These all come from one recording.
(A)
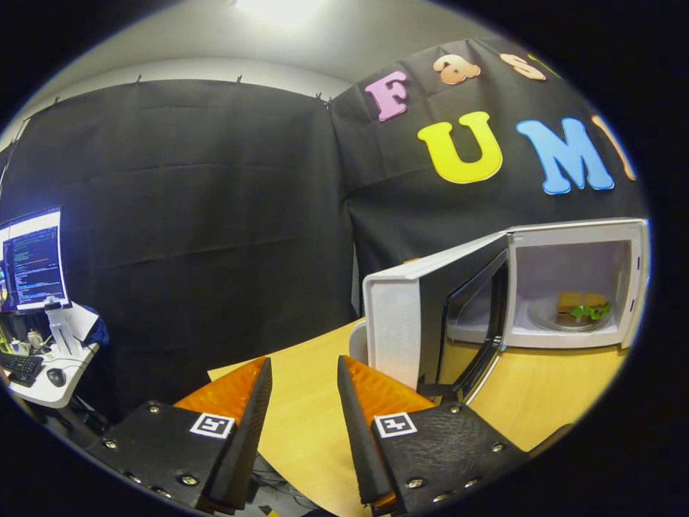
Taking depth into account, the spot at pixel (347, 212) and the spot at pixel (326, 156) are 35.7 centimetres apart.
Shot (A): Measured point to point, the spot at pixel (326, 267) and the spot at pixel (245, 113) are 95.3 centimetres apart.
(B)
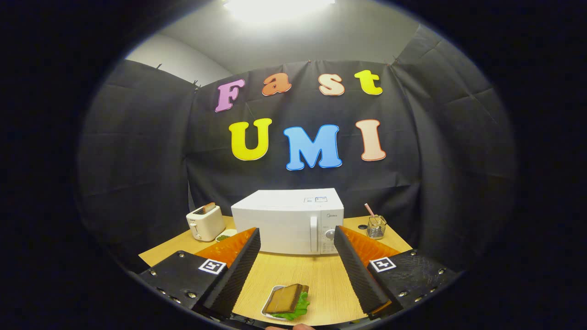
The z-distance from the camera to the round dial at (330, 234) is 45.5 centimetres.
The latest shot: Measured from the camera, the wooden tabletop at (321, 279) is 35.3 centimetres away.
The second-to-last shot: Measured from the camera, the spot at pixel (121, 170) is 52.2 centimetres away.
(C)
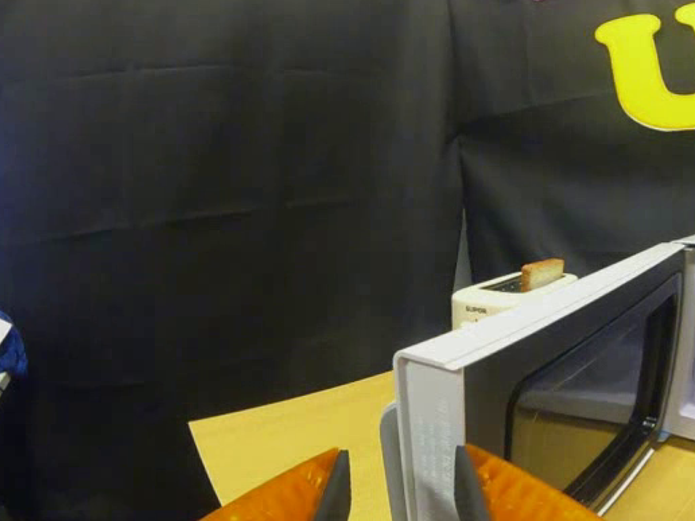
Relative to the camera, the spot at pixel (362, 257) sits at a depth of 109.9 centimetres.
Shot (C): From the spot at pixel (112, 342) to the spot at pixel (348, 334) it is 58.1 centimetres.
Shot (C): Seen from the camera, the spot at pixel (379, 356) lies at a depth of 114.3 centimetres.
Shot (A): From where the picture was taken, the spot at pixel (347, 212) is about 116.2 centimetres away.
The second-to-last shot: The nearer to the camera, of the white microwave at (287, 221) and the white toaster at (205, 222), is the white microwave.
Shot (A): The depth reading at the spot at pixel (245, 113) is 84.5 centimetres.
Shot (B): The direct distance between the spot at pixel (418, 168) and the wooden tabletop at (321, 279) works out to 89.1 centimetres.
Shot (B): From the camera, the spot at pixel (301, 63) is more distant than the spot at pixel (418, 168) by 16.3 centimetres.
